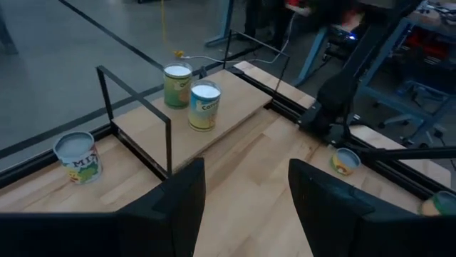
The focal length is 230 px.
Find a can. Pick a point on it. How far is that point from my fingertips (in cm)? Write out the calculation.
Where the fingertips would meet: pixel (250, 171), depth ≈ 11.0 cm
Can: pixel (75, 150), depth ≈ 41.1 cm
Ahead = object depth − fingertip depth = 41.1 − 11.0 = 30.1 cm
Right of the fingertips ≈ -28.8 cm
Down from the fingertips ≈ 1.6 cm
Distance = √(ahead² + right² + down²) = √(30.1² + (-28.8)² + 1.6²) = 41.7 cm
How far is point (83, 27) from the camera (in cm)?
271.6
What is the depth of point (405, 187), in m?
0.59
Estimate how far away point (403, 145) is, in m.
2.02
